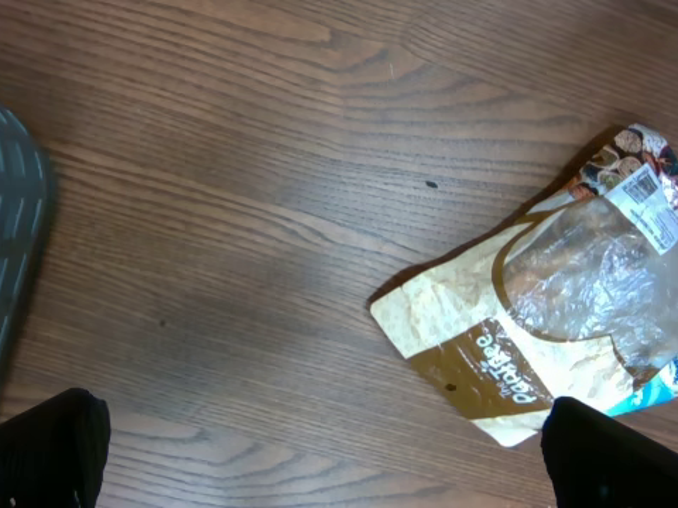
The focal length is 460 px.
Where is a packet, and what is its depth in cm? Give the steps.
Position in the image: (564, 312)
Opposite edges: (515, 223), (643, 406)
Span in the image = √((643 − 515)² + (406 − 223)²) = 223 px
Real span ≈ 14.8 cm
Distance = focal length × real span / span in the image = 460 × 14.8 / 223 = 30.5 cm
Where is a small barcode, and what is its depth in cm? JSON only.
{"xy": [639, 188], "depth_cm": 28.7}
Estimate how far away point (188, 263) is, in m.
0.305
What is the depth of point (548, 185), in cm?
32.4
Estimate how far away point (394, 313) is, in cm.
30.6
